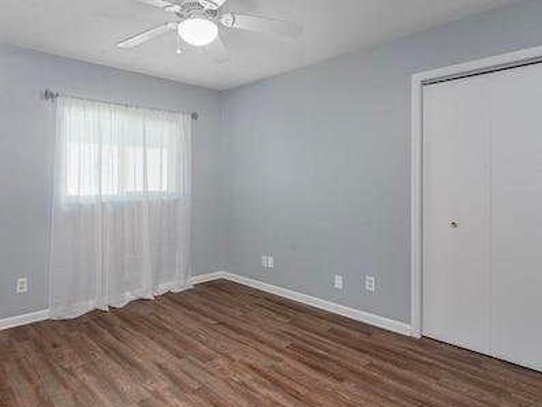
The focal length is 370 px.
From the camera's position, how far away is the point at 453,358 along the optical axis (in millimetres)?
2885

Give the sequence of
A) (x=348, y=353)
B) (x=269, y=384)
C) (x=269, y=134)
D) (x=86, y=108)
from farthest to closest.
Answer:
(x=269, y=134) > (x=86, y=108) > (x=348, y=353) > (x=269, y=384)

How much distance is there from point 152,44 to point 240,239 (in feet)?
8.24

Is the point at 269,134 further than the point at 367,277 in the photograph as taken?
Yes

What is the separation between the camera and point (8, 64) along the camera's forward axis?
3.01 metres

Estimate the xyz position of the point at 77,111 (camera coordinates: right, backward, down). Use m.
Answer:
(-1.89, -3.43, -0.90)

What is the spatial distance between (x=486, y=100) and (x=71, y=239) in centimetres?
368

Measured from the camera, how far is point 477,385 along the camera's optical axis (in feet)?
8.28

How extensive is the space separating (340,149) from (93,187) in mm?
2467

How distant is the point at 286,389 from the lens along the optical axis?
235cm

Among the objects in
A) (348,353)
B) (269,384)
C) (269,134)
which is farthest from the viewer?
(269,134)

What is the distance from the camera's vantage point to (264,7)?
2.57m

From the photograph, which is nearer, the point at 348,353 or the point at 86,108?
the point at 348,353

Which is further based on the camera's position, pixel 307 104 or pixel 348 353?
pixel 307 104

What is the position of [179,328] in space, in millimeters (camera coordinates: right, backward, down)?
(-820, -3212, 1100)

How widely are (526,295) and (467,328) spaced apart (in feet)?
1.58

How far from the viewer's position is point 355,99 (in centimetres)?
356

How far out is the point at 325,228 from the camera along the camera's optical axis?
12.6 feet

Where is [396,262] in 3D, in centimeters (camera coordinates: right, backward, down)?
(105, -333, 51)

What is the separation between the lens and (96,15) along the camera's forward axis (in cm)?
256

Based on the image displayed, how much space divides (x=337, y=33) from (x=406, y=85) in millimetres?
715

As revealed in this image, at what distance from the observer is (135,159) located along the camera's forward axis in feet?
12.8

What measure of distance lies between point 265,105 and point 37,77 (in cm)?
237
